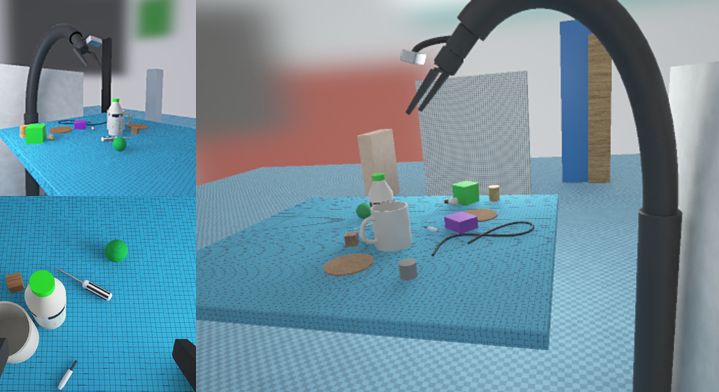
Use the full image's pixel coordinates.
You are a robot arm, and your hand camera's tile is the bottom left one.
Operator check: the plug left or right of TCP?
Pretty sure it's left.
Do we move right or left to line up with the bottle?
For the bottle, it's left.
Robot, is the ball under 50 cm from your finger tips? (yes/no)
yes
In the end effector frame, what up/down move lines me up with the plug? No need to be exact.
Approximately 20 cm down.
